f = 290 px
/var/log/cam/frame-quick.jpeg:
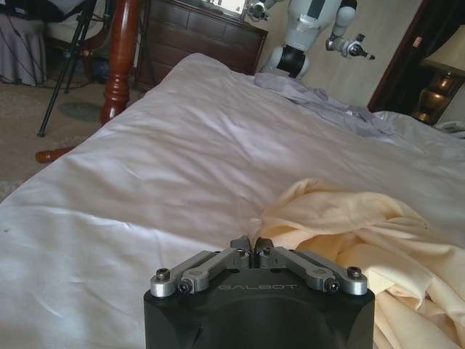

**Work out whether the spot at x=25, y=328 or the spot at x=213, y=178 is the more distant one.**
the spot at x=213, y=178

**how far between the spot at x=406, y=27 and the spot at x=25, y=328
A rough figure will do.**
408cm

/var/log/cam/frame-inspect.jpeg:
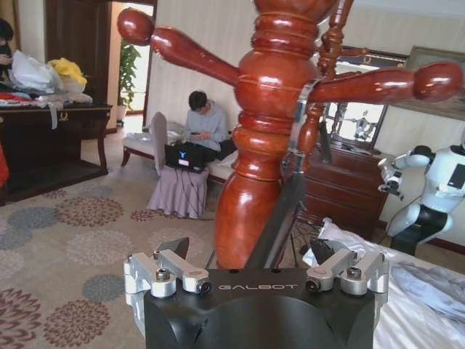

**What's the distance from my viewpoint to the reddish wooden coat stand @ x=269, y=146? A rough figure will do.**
30cm

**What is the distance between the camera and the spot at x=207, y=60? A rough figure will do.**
28cm

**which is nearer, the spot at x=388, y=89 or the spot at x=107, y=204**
the spot at x=388, y=89

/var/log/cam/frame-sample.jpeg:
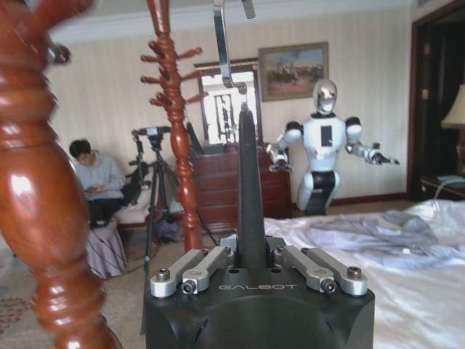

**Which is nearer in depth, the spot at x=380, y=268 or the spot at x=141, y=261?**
the spot at x=380, y=268

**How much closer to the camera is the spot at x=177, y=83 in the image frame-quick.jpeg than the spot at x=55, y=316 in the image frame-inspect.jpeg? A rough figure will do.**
70cm

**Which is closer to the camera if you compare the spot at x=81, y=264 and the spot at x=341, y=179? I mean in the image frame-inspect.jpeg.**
the spot at x=81, y=264

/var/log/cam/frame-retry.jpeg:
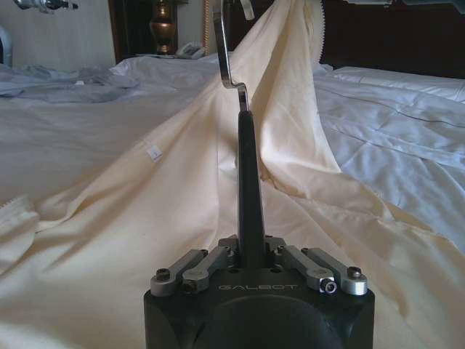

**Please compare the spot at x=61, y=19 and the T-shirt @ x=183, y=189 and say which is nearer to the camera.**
the T-shirt @ x=183, y=189

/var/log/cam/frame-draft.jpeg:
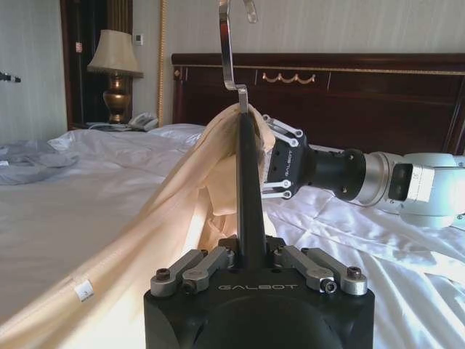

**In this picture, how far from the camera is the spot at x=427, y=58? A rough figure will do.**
135cm

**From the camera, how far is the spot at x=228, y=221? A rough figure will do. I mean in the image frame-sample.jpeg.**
328cm

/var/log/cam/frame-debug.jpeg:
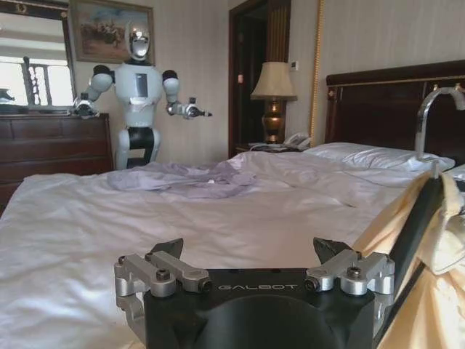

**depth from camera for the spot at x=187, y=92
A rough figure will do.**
355cm

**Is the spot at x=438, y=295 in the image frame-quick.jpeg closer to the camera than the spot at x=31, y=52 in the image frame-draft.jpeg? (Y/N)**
Y

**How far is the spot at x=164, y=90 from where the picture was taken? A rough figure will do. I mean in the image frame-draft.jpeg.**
241cm

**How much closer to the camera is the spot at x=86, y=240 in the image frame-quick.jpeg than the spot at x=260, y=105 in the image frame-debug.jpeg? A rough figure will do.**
367cm

